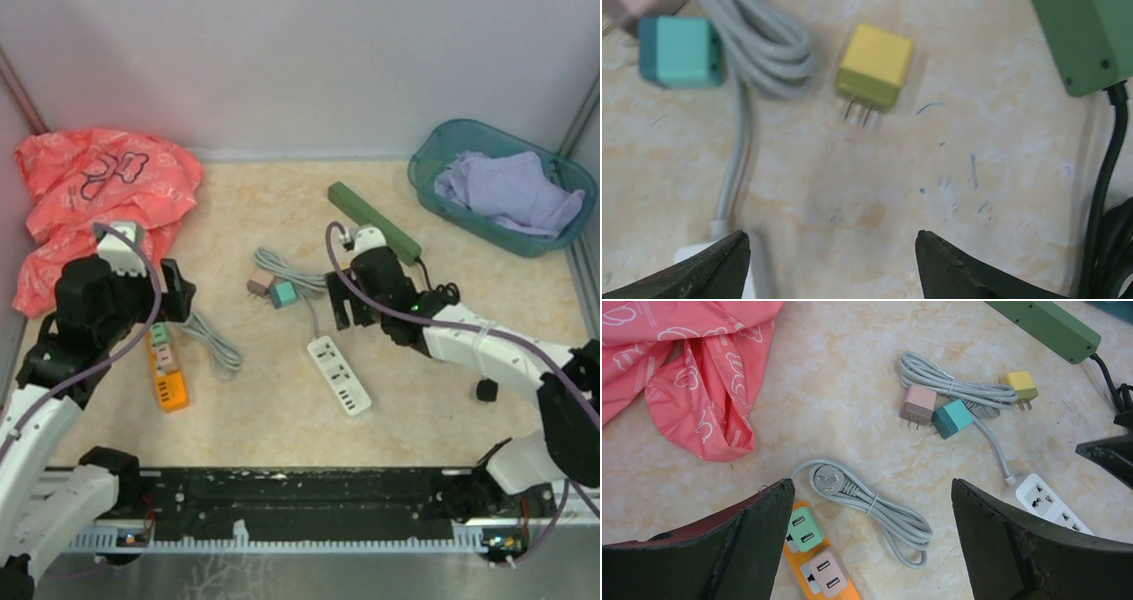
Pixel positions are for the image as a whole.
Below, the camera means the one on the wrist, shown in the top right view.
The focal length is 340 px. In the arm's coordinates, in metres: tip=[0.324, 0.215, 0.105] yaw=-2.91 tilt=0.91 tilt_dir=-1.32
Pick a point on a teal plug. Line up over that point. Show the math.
Teal plug: at (679, 51)
Going straight down, the gripper lands at: (840, 224)
Offset right in the image ~ -0.101 m
Offset up in the image ~ 0.110 m
Image right, in the arm's axes = (cos(yaw), sin(yaw)) = (cos(-2.91), sin(-2.91)) = (-0.973, -0.230)
Image up, in the arm's axes = (-sin(yaw), cos(yaw)) = (0.230, -0.973)
Move = offset right * image right + offset up * image up = -0.101 * (-0.973, -0.230) + 0.110 * (0.230, -0.973) = (0.124, -0.084) m
Target = tip + move = (0.324, 0.215) + (0.124, -0.084) = (0.448, 0.131) m
Length of the move = sqrt(0.124**2 + (-0.084)**2) = 0.150 m
Lined up to begin with (within 0.02 m)? 0.150 >= 0.02, so no
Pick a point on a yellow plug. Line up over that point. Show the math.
Yellow plug: at (875, 66)
Going straight down, the gripper lands at: (840, 224)
Offset right in the image ~ 0.023 m
Offset up in the image ~ 0.100 m
Image right, in the arm's axes = (cos(yaw), sin(yaw)) = (cos(-2.91), sin(-2.91)) = (-0.973, -0.230)
Image up, in the arm's axes = (-sin(yaw), cos(yaw)) = (0.230, -0.973)
Move = offset right * image right + offset up * image up = 0.023 * (-0.973, -0.230) + 0.100 * (0.230, -0.973) = (0.001, -0.103) m
Target = tip + move = (0.324, 0.215) + (0.001, -0.103) = (0.325, 0.112) m
Length of the move = sqrt(0.001**2 + (-0.103)**2) = 0.103 m
Lined up to begin with (within 0.02 m)? 0.103 >= 0.02, so no
